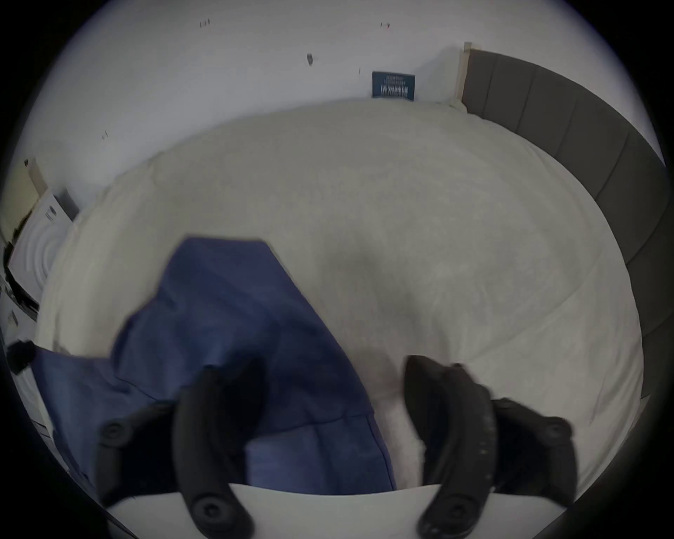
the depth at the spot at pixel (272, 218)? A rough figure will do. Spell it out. eighteen centimetres
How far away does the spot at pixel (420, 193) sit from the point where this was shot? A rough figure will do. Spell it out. nineteen centimetres
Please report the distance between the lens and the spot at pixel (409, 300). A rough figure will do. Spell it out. thirteen centimetres
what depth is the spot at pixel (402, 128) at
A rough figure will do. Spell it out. thirty-one centimetres
